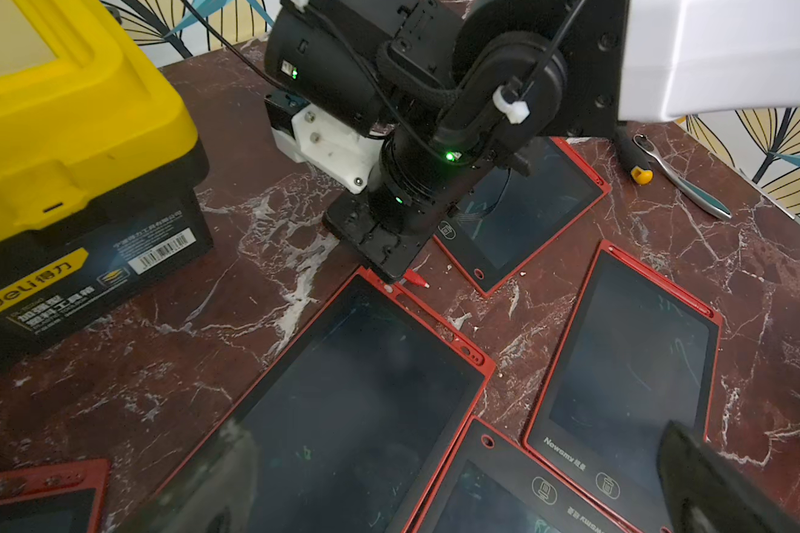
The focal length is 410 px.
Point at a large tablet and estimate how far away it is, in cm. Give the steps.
Pixel: (628, 379)
Opposite edges: (598, 502), (680, 288)
Span in the image = √((680 - 598)² + (502 - 288)²) = 229 px
True span ≈ 22.1 cm
Depth = focal length · true span / span in the image = 410 · 22.1 / 229 = 39.6 cm
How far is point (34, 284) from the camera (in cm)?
23.5
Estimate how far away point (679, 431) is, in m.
0.089
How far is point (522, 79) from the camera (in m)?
0.149
